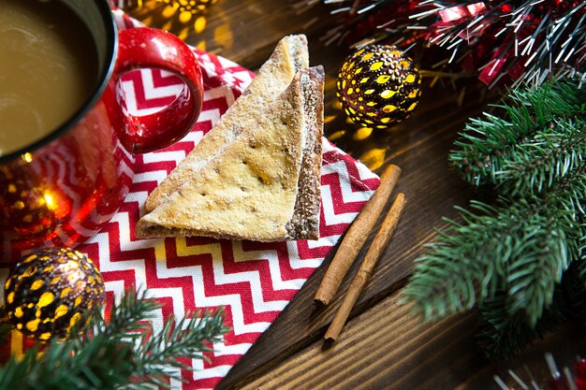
Prompt: Estimate how far the cinnamon stick at (366, 266) lies from the green spruce twig at (519, 132) in the physical scene. Use mm.
Response: Approximately 104 millimeters.

Prompt: whats closer to the camera the fir branch at (497, 258) or the cinnamon stick at (366, 266)
Response: The fir branch.

Prompt: What would the cinnamon stick at (366, 266) measure tip to tip? Use mm.
Response: Approximately 84 millimeters.

Prompt: Looking at the picture, what's the actual width of the fir branch at (497, 258)? Use mm.
Response: Approximately 83 millimeters.

Prompt: For a 80 millimeters opening, is the mug handle narrow enough? Reply YES or NO.
Response: YES.

Prompt: how wide the black and gold bauble at (51, 292) is? Use mm.
Response: Approximately 47 millimeters.

